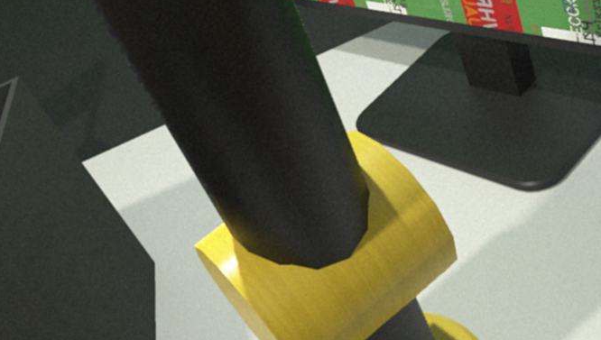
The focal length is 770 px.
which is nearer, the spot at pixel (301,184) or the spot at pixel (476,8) the spot at pixel (301,184)
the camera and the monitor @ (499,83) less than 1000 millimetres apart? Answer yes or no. yes
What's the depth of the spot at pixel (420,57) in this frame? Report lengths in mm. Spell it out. seven hundred eighty-five millimetres
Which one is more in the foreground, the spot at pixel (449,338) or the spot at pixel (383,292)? the spot at pixel (383,292)
